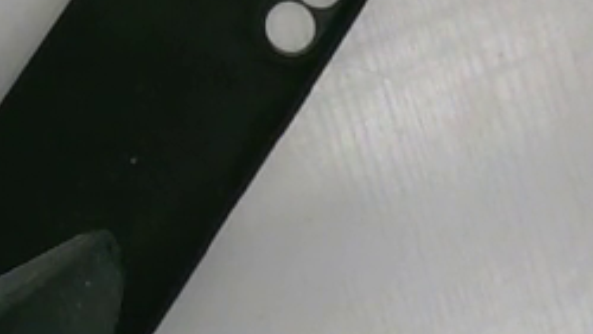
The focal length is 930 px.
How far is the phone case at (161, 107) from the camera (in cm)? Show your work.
Actual span ≈ 7.5 cm
Endpoints: (50, 33), (255, 170)
Span in the image = √((255 − 50)² + (170 − 33)²) = 247 px
Distance from the camera = focal length × actual span / span in the image = 930 × 7.5 / 247 = 28.2 cm
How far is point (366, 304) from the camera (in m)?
0.31
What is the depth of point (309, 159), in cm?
30.5
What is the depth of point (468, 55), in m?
0.32
